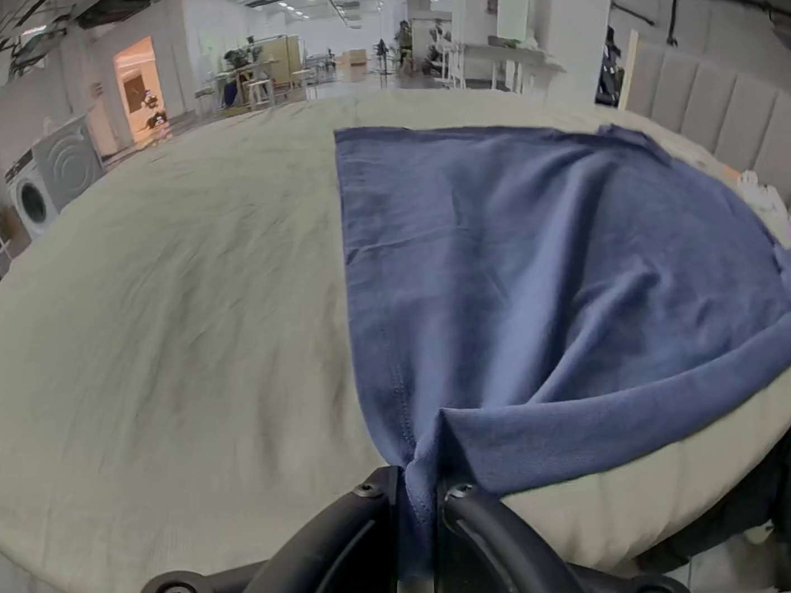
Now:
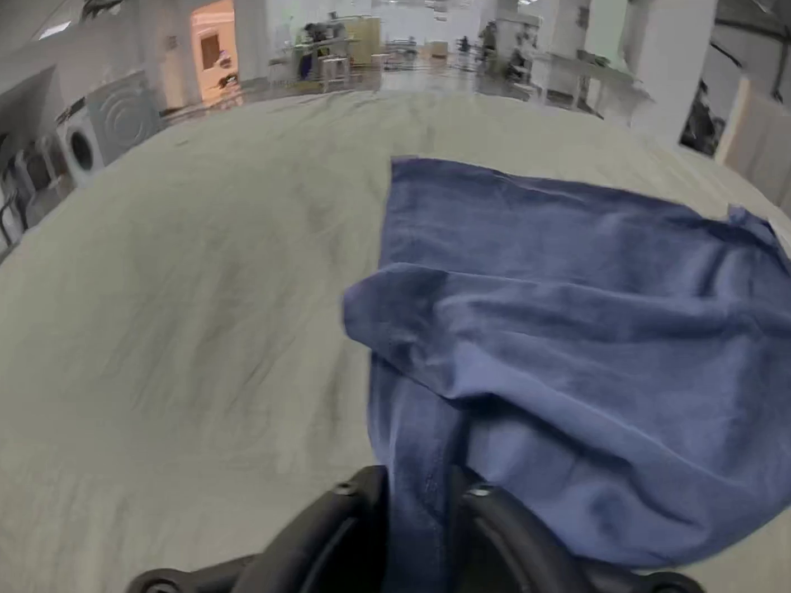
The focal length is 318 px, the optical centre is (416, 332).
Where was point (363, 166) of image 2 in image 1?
[321, 140]
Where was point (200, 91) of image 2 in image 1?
[131, 134]
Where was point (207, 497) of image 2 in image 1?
[272, 258]
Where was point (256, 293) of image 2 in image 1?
[278, 194]
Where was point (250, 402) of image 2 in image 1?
[291, 224]
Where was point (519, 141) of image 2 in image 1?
[428, 113]
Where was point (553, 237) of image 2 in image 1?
[454, 159]
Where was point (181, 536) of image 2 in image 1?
[256, 278]
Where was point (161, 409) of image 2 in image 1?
[230, 244]
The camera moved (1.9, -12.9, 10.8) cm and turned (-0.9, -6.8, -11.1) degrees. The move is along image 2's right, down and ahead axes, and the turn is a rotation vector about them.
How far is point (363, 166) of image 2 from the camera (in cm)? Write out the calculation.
Match in image 1: (321, 140)
Lens distortion: too large to triangulate
Depth ≈ 27.1 cm
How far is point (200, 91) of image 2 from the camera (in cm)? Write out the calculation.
Match in image 1: (131, 134)
Lens distortion: too large to triangulate
Depth ≈ 404.5 cm
